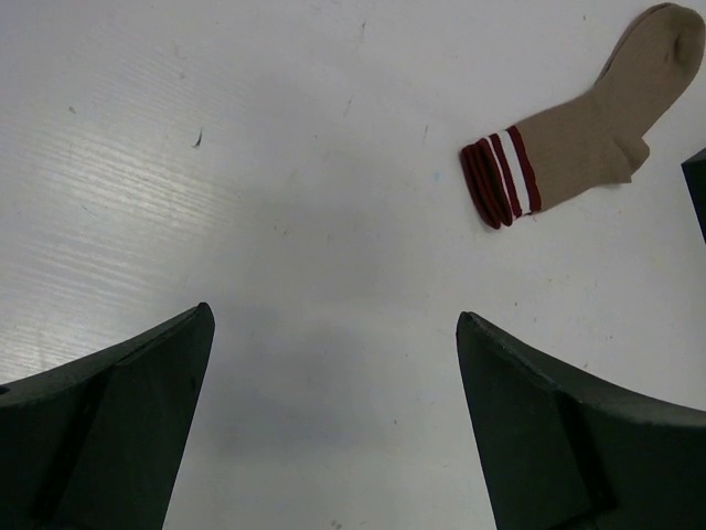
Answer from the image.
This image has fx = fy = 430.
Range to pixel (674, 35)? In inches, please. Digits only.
16.2
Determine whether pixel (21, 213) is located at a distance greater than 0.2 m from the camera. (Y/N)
Y.
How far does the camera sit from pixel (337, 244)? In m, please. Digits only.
0.305
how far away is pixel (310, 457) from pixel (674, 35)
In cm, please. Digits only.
50.5
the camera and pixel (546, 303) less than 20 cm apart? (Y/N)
N.
